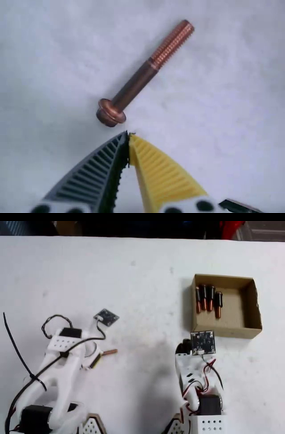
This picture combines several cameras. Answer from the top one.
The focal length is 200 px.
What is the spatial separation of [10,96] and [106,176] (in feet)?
0.288

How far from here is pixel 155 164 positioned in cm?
10.1

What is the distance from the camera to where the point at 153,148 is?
4.42 inches

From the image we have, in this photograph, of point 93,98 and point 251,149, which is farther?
point 251,149

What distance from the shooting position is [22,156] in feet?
0.492

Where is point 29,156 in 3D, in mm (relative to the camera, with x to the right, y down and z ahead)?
(-85, 37, 150)

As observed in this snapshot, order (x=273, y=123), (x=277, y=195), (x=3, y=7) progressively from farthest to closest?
(x=277, y=195), (x=273, y=123), (x=3, y=7)

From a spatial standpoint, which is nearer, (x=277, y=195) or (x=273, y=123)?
(x=273, y=123)

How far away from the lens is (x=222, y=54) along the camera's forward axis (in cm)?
12.2

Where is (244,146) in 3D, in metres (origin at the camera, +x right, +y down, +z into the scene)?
(0.076, 0.030, 0.152)

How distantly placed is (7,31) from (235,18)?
12.9 centimetres

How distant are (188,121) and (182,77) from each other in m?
0.033

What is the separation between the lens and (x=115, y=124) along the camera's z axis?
0.435 feet

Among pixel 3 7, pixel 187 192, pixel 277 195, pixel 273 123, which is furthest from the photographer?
pixel 277 195

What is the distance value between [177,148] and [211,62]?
6.6 centimetres

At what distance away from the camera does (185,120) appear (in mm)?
141

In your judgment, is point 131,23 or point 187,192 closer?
point 187,192

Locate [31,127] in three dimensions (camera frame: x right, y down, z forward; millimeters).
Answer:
(-78, 14, 140)

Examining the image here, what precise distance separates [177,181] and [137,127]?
5.9 centimetres

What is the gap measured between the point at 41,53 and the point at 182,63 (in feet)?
0.278

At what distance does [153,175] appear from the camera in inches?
3.73

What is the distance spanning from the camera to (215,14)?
4.45 inches

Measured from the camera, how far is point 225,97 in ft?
0.441
